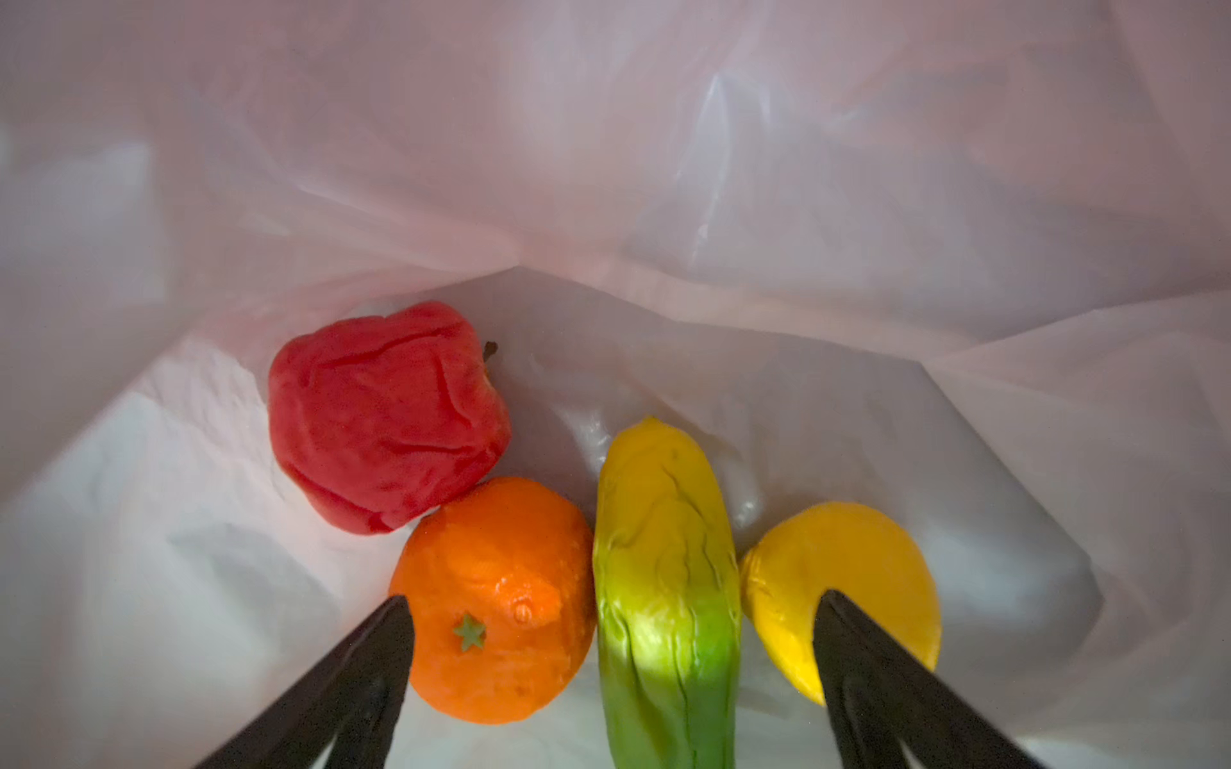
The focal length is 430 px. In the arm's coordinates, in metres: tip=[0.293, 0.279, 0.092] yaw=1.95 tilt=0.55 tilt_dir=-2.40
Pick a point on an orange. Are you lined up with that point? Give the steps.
Orange: at (494, 578)
Spot straight below the gripper: (627, 584)
Error right in the picture ≈ -0.038 m
Error up in the picture ≈ -0.001 m
Picture right, in the arm's axes = (cos(yaw), sin(yaw)) = (cos(1.95), sin(1.95)) = (-0.370, 0.929)
Picture up, in the arm's axes = (-sin(yaw), cos(yaw)) = (-0.929, -0.370)
Move = error right × picture right + error up × picture up = -0.038 × (-0.370, 0.929) + (-0.001) × (-0.929, -0.370) = (0.015, -0.035) m
New position = tip + move = (0.293, 0.279) + (0.015, -0.035) = (0.308, 0.244) m
Distance to move = √(0.015² + (-0.035)²) = 0.038 m
Lined up (within 0.02 m)? 0.038 ≥ 0.02, so no
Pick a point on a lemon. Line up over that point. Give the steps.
Lemon: at (840, 548)
Spot straight below the gripper: (627, 584)
Error right in the picture ≈ 0.059 m
Error up in the picture ≈ 0.007 m
Picture right, in the arm's axes = (cos(yaw), sin(yaw)) = (cos(1.95), sin(1.95)) = (-0.370, 0.929)
Picture up, in the arm's axes = (-sin(yaw), cos(yaw)) = (-0.929, -0.370)
Move = error right × picture right + error up × picture up = 0.059 × (-0.370, 0.929) + 0.007 × (-0.929, -0.370) = (-0.028, 0.052) m
New position = tip + move = (0.293, 0.279) + (-0.028, 0.052) = (0.265, 0.331) m
Distance to move = √((-0.028)² + 0.052²) = 0.059 m
Lined up before moving (within 0.02 m)? 0.059 ≥ 0.02, so no
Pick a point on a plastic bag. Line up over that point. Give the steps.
Plastic bag: at (856, 231)
Spot straight below the gripper: (627, 584)
Error right in the picture ≈ 0.076 m
Error up in the picture ≈ 0.107 m
Picture right, in the arm's axes = (cos(yaw), sin(yaw)) = (cos(1.95), sin(1.95)) = (-0.370, 0.929)
Picture up, in the arm's axes = (-sin(yaw), cos(yaw)) = (-0.929, -0.370)
Move = error right × picture right + error up × picture up = 0.076 × (-0.370, 0.929) + 0.107 × (-0.929, -0.370) = (-0.128, 0.031) m
New position = tip + move = (0.293, 0.279) + (-0.128, 0.031) = (0.165, 0.310) m
Distance to move = √((-0.128)² + 0.031²) = 0.132 m
Lined up before moving (within 0.02 m)? 0.132 ≥ 0.02, so no
